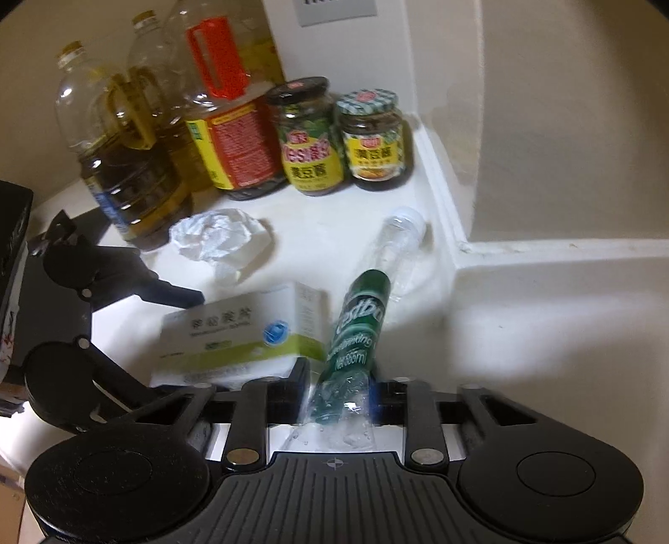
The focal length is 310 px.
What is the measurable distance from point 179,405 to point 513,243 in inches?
7.57

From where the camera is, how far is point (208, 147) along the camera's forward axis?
0.311 metres

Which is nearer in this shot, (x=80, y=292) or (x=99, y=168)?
(x=80, y=292)

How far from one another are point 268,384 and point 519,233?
0.543ft

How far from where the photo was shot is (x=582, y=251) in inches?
6.39

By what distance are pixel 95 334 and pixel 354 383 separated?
329 millimetres

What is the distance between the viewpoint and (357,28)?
0.258 m

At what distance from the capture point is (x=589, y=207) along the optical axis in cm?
14.5

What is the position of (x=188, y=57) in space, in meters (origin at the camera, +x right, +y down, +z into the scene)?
(-0.149, -0.224, 0.245)

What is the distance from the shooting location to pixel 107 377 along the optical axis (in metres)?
0.132

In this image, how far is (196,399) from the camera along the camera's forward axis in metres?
0.077

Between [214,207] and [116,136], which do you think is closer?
[116,136]

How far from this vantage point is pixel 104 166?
10.25 inches

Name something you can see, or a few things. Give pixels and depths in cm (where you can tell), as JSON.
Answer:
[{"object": "box", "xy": [238, 331], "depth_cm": 20.8}, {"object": "crushed clear plastic bottle", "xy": [360, 323]}]

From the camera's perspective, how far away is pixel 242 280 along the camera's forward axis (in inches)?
11.05

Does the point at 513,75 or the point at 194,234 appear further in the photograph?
the point at 194,234

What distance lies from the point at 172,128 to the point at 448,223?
33.1 cm

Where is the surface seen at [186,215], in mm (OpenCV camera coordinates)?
(-185, -73, 361)
